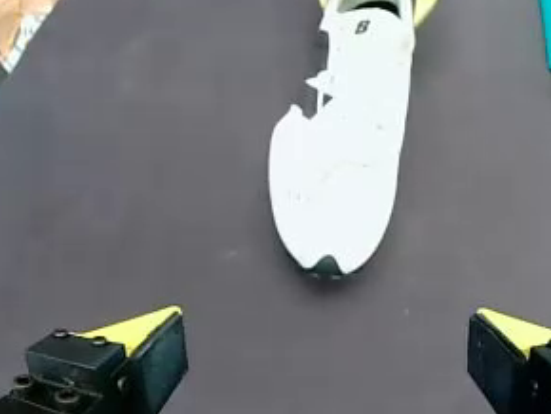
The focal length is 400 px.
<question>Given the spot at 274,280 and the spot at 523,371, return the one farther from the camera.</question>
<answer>the spot at 274,280</answer>
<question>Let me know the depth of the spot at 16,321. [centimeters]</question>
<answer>31.9 centimetres</answer>
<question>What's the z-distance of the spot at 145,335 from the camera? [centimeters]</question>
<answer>9.3 centimetres</answer>
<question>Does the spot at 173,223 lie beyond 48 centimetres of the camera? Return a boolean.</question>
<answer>false</answer>
